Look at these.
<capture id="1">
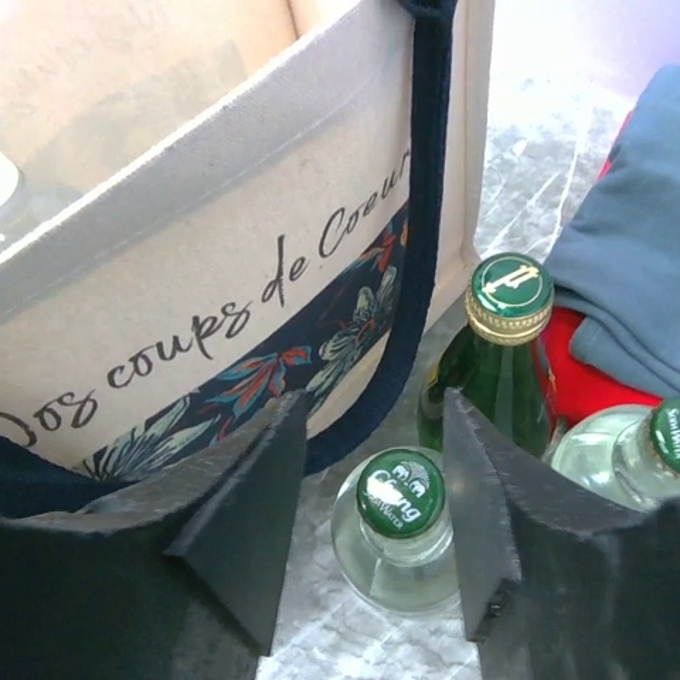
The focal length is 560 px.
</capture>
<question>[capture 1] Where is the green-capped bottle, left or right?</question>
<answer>Right.</answer>
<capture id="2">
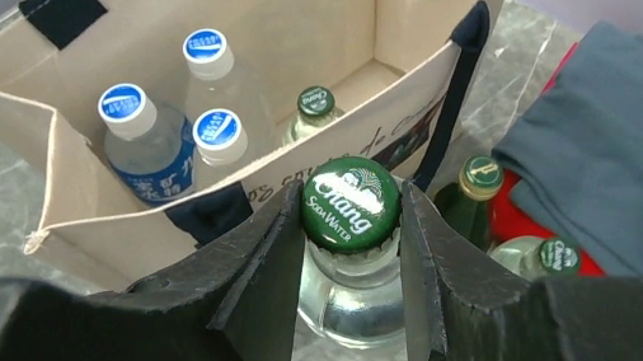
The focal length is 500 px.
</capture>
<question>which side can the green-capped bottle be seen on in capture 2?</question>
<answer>Right.</answer>
